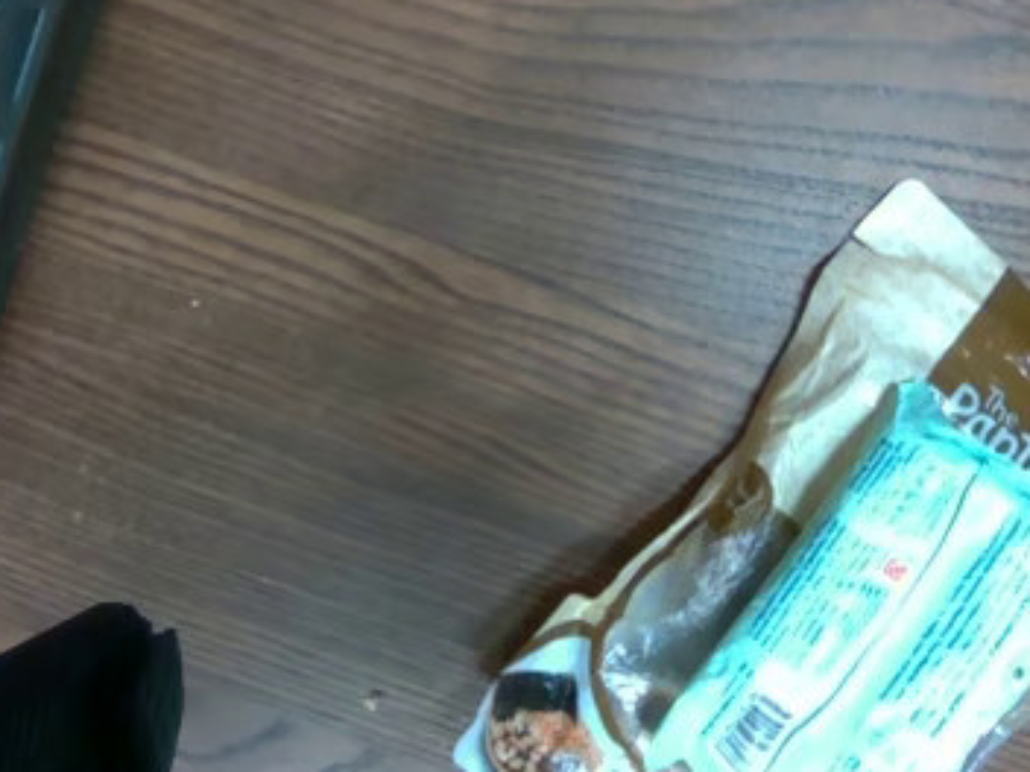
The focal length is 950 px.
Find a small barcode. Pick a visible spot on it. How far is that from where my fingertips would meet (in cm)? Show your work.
Where the fingertips would meet: pixel (608, 663), depth ≈ 9.5 cm
Small barcode: pixel (753, 735), depth ≈ 25.5 cm
Ahead = object depth - fingertip depth = 25.5 - 9.5 = 16.0 cm
Right of the fingertips ≈ 3.7 cm
Down from the fingertips ≈ 7.6 cm
Straight-line distance = sqrt(ahead^2 + right^2 + down^2) = sqrt(16.0^2 + 3.7^2 + 7.6^2) = 18.1 cm
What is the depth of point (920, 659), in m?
0.250
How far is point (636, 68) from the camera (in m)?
0.296
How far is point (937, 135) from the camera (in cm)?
29.8
